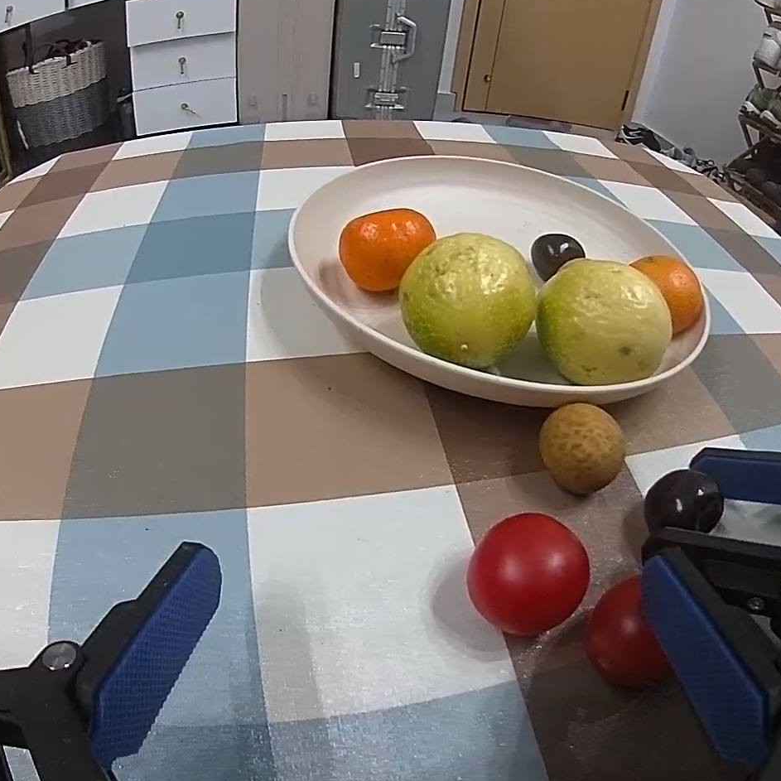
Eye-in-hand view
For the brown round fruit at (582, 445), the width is 2.6 centimetres.
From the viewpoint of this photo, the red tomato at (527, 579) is 11.5 centimetres away.
